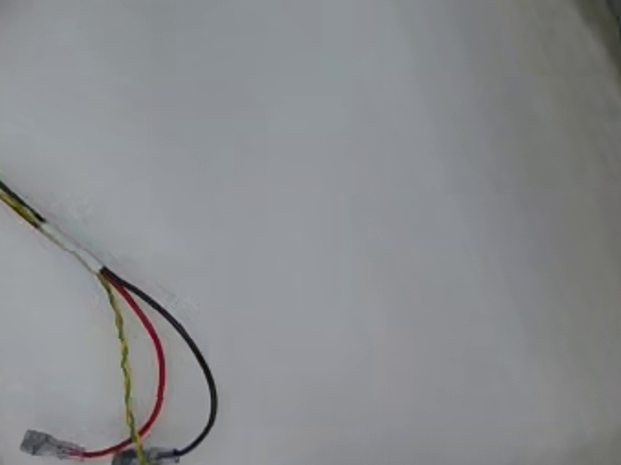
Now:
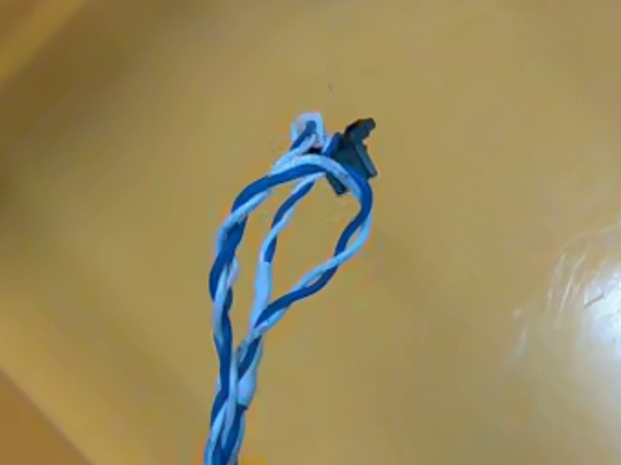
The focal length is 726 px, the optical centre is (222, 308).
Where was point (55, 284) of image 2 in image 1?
out of view
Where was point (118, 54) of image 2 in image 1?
out of view
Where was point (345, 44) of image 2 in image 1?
out of view
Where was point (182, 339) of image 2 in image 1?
out of view
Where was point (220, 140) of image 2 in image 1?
out of view
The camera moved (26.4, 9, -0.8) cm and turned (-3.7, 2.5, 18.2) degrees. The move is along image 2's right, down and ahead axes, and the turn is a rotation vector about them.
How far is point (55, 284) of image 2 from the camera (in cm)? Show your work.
Match in image 1: out of view, so can't triangulate
Depth ~ 23.8 cm
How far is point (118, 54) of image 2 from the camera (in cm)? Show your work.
Match in image 1: out of view, so can't triangulate
Depth ~ 21.2 cm
